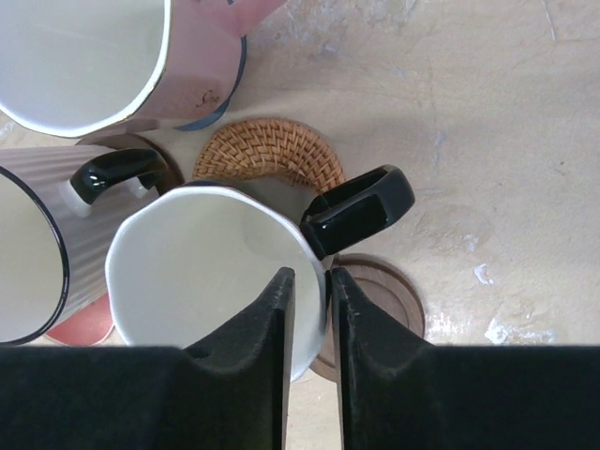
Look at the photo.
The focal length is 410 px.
Q: Identify the white mug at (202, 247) and give its position relative to the camera as x, y, z in cm, using the axes x right, y up, z backward.
A: (-5.3, -0.7, -18.8)
